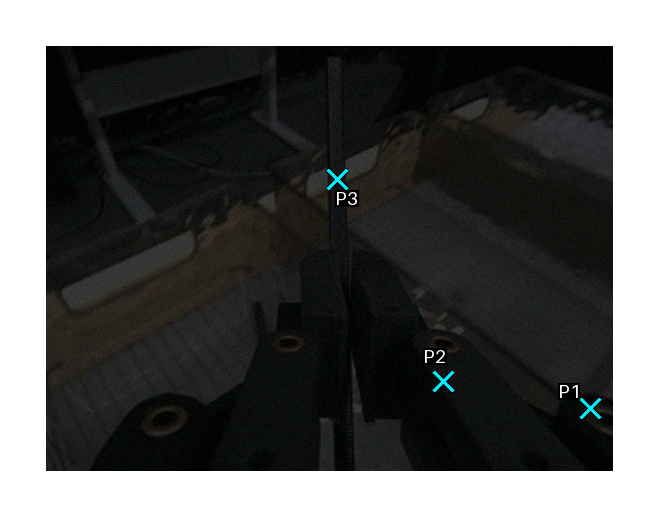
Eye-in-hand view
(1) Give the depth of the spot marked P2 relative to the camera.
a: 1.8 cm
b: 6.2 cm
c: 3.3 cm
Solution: b
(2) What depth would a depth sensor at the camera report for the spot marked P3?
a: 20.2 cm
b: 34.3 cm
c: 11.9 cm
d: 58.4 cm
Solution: c
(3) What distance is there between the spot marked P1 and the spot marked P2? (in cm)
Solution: 2.2 cm
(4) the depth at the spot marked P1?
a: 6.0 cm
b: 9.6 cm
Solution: a
